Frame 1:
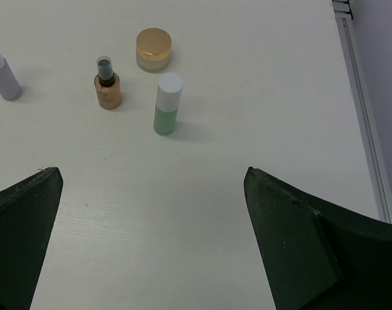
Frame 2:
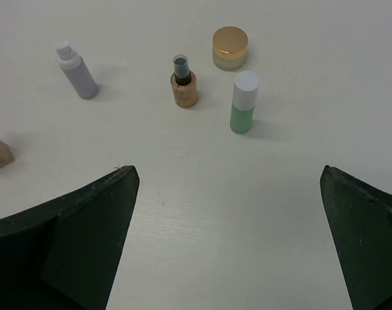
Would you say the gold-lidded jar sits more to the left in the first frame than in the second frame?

yes

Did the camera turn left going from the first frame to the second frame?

yes

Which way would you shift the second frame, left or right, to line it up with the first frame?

left

